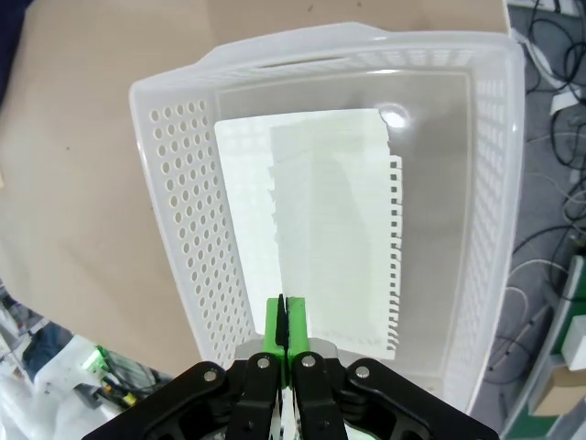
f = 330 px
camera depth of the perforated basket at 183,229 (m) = 0.231
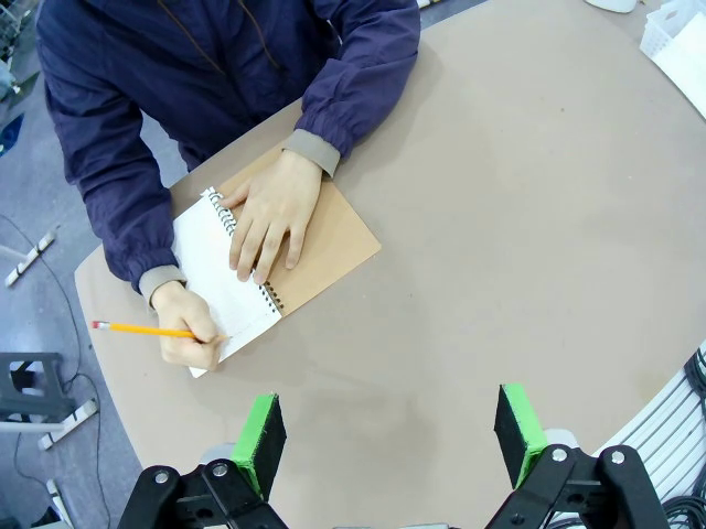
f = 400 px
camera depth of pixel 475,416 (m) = 0.396
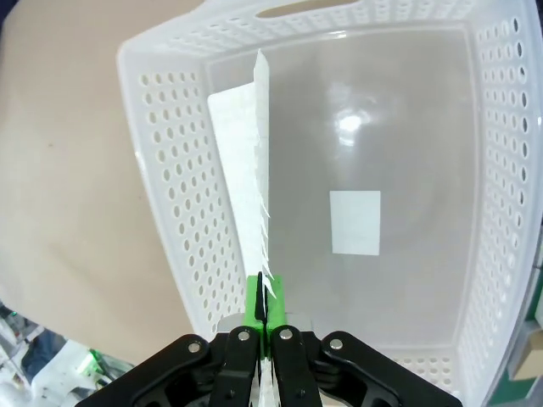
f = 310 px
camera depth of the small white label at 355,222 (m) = 0.215
